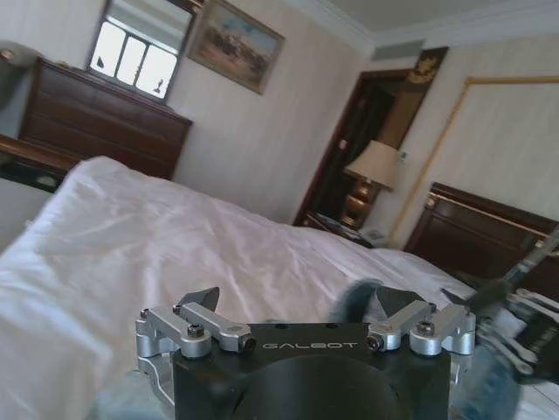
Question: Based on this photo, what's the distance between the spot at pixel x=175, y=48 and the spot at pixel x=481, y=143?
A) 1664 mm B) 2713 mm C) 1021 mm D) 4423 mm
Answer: B)

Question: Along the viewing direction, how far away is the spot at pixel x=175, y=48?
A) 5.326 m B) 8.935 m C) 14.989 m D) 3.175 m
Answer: D)

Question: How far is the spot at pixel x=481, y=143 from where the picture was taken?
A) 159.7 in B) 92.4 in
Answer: B)

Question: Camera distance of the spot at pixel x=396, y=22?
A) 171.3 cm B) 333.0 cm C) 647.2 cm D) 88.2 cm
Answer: B)

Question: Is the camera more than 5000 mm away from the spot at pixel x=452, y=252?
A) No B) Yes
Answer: A)

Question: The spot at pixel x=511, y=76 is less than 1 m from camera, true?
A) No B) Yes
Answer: A)

